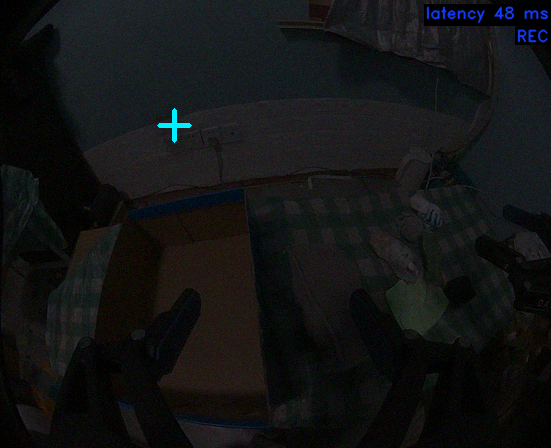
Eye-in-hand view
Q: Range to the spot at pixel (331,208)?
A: The camera is 0.408 m from the spot at pixel (331,208).
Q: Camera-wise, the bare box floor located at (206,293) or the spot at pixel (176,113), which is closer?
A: I'd say the bare box floor located at (206,293).
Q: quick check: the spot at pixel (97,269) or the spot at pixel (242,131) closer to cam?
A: It's the spot at pixel (97,269).
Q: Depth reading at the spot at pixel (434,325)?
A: It's about 0.262 m away.
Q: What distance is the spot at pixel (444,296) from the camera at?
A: Estimated at 0.285 m.
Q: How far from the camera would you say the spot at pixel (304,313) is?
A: I'd say 0.259 m.
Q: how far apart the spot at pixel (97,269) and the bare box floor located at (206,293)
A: It's about 0.297 m.
